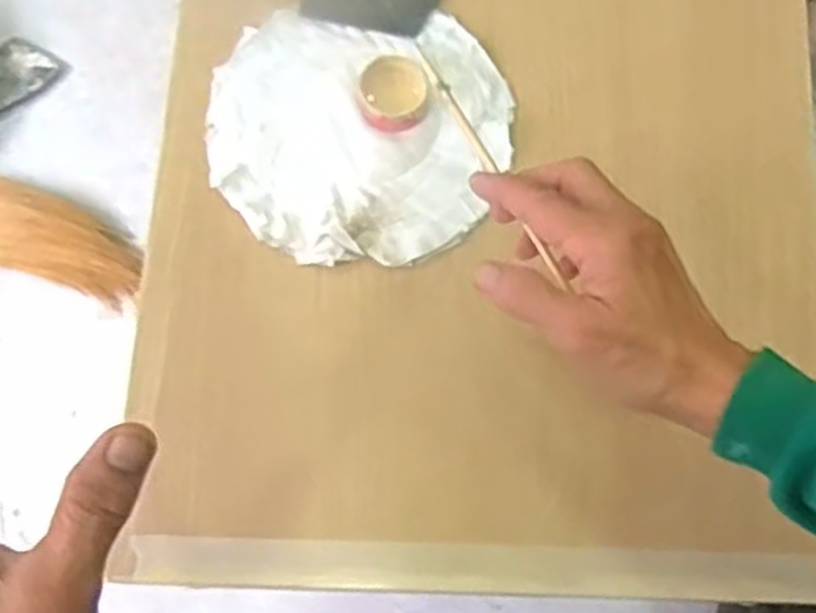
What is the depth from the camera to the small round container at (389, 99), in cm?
51.6
